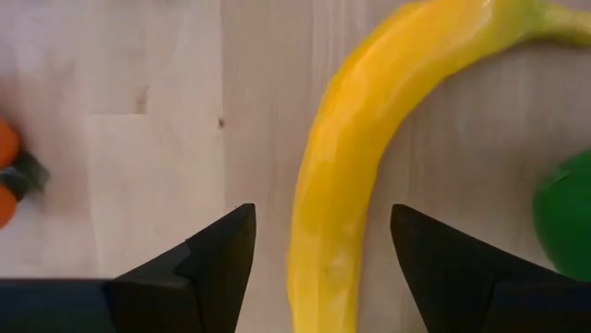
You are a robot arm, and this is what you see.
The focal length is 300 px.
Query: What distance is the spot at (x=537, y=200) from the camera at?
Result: 10.5 cm.
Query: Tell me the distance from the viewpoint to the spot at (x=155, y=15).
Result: 15.5 cm.
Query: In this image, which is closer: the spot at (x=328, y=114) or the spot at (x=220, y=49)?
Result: The spot at (x=328, y=114).
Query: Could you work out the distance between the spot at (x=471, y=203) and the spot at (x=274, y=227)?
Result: 9.3 cm.
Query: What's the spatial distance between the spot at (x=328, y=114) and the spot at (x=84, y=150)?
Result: 15.6 cm.
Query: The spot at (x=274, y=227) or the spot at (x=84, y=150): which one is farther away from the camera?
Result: The spot at (x=84, y=150).
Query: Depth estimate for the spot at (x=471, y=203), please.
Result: 13.1 cm.
